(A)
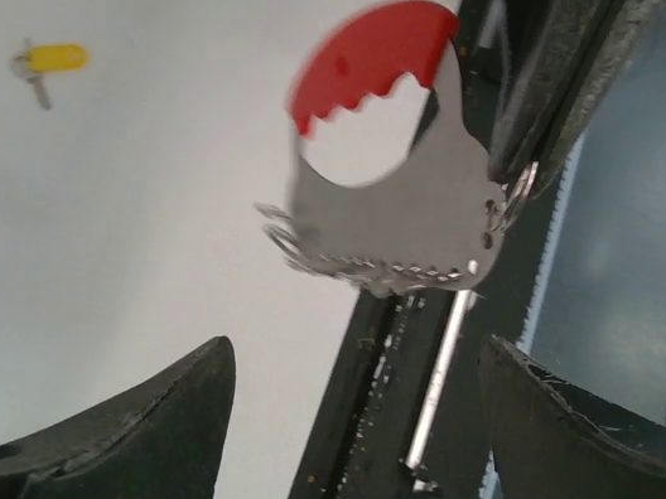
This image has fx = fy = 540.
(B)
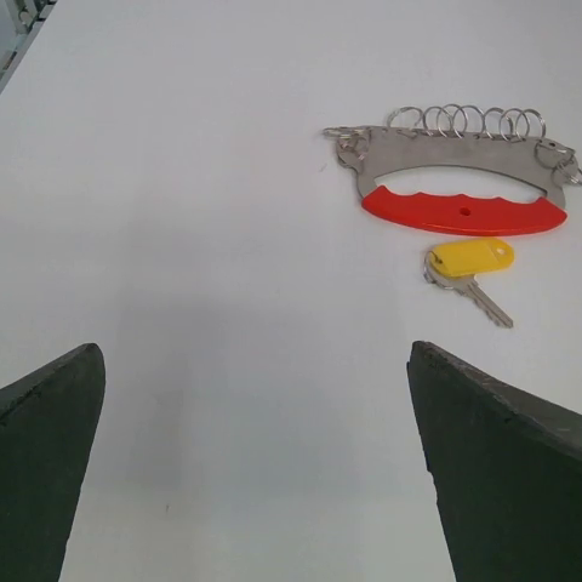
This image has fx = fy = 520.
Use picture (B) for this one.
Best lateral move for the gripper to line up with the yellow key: right.
